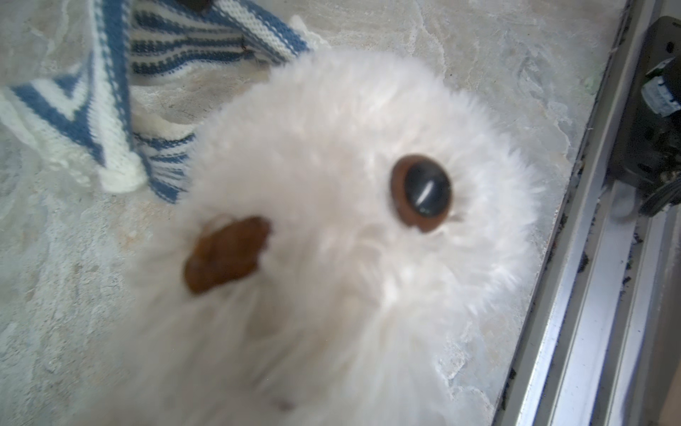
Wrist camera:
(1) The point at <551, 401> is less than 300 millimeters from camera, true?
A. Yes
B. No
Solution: A
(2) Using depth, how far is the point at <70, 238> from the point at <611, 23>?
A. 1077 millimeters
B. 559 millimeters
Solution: B
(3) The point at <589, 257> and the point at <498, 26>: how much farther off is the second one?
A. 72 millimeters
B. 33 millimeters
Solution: A
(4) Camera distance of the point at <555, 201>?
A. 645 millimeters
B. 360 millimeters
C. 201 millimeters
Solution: C
